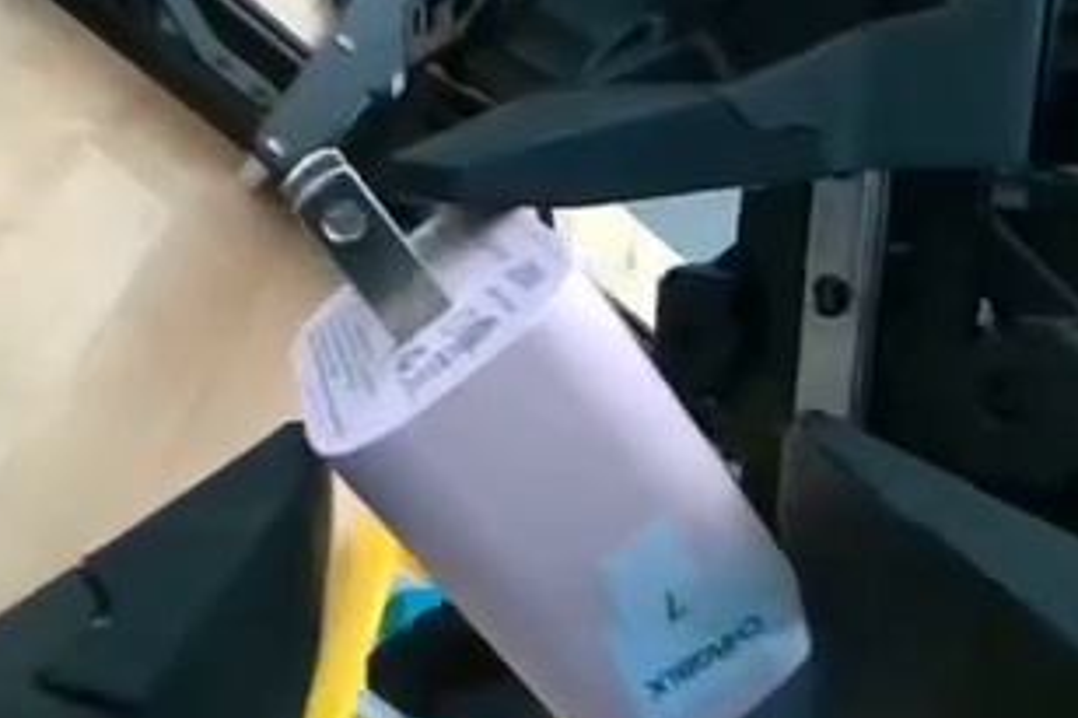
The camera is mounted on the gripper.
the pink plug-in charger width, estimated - 0.030 meters
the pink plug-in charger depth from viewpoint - 0.106 meters
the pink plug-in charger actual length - 0.072 meters
